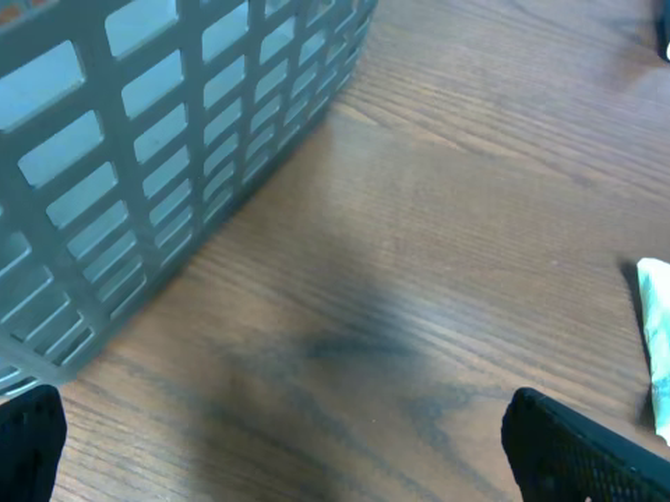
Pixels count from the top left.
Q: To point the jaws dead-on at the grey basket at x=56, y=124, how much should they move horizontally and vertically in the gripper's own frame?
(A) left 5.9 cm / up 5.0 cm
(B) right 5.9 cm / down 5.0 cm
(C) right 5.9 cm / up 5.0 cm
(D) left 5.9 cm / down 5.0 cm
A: A
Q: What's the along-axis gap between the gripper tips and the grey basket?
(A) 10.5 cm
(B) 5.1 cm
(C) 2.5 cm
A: B
